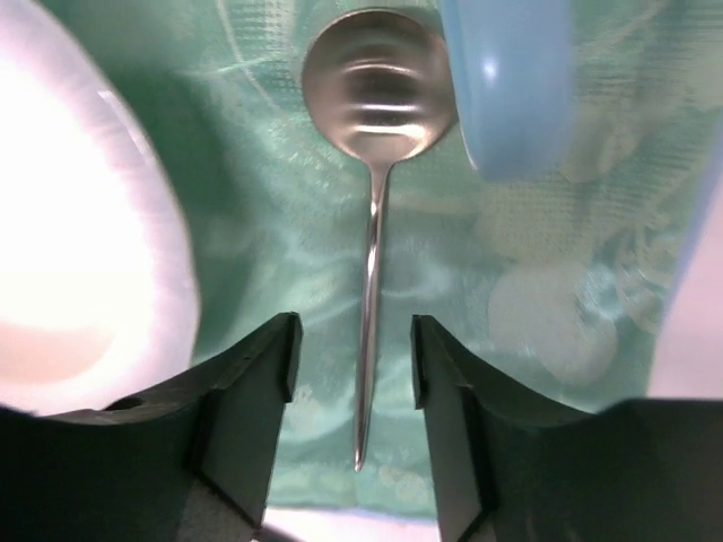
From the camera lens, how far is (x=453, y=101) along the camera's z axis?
0.458 ft

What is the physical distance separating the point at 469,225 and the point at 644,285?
68 mm

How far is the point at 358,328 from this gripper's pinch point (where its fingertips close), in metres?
0.04

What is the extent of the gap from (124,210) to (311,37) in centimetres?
8.4

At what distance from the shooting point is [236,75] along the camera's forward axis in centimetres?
15.0

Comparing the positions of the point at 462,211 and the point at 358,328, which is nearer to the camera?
the point at 462,211

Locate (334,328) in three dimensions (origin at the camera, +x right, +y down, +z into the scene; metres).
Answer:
(-0.016, 0.026, 0.190)

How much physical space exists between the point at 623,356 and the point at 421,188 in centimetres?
10.2

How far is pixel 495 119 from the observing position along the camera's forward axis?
6.6 centimetres

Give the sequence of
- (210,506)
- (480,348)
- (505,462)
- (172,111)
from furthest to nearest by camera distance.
1. (480,348)
2. (172,111)
3. (210,506)
4. (505,462)

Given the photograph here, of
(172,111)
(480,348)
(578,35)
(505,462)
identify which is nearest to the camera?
(505,462)

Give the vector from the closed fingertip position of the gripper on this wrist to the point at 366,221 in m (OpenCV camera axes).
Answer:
(0.004, -0.036, 0.018)

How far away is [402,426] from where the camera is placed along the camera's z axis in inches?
8.20

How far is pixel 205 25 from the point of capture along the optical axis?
144 mm

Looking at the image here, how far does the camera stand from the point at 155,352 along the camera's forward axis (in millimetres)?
172

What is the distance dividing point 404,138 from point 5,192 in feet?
0.53

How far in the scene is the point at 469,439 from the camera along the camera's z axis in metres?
0.07

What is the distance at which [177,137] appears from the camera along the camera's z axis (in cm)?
16.3

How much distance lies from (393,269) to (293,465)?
0.13m

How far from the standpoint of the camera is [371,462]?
0.22 m

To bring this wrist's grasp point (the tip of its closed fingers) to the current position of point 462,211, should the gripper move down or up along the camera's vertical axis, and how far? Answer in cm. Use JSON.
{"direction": "up", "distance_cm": 3.9}

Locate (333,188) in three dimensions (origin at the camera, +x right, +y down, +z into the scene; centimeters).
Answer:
(-1.4, -2.9, 16.3)

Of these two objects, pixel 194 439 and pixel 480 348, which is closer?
pixel 194 439

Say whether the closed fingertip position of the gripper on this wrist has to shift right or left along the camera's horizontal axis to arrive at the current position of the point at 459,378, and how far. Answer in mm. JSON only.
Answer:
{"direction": "right", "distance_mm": 24}

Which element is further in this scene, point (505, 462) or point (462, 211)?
point (462, 211)

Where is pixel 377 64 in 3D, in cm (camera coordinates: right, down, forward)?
(0.2, -6.2, 13.6)

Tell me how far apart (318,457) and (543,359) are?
12.5 centimetres
